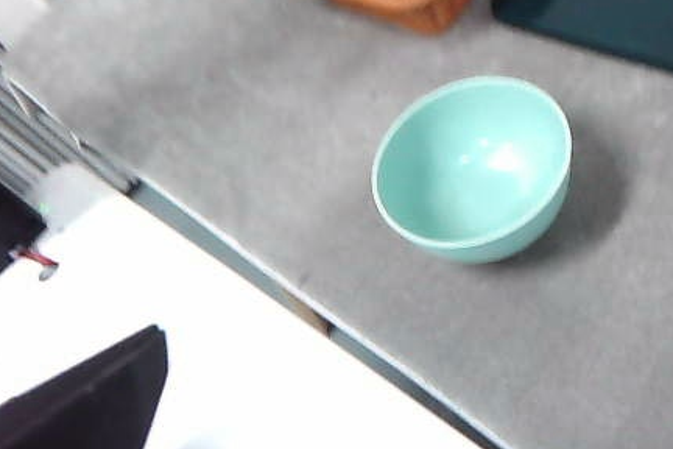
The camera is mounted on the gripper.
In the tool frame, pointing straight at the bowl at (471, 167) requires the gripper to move down.
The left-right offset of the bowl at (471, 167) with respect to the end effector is 3 centimetres right.
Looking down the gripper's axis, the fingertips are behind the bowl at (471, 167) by 33 centimetres.
